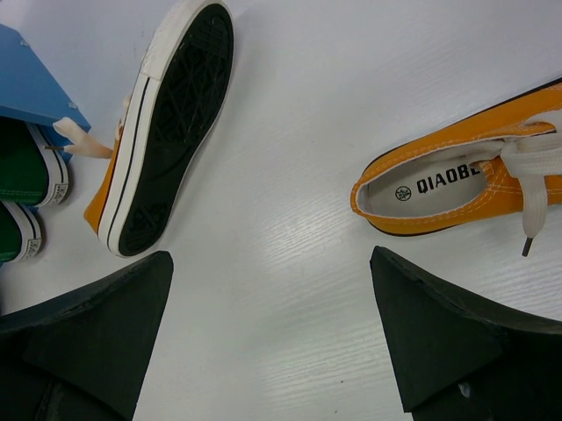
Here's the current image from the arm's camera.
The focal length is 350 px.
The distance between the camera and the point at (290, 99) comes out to 0.306 meters.
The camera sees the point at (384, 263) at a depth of 0.131 meters.
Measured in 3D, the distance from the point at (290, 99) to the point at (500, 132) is 0.173 meters.
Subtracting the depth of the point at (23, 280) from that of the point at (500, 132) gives -0.269 meters.
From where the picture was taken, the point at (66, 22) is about 0.423 meters away.
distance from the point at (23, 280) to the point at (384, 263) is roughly 0.507 meters
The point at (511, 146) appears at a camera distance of 0.186 meters.
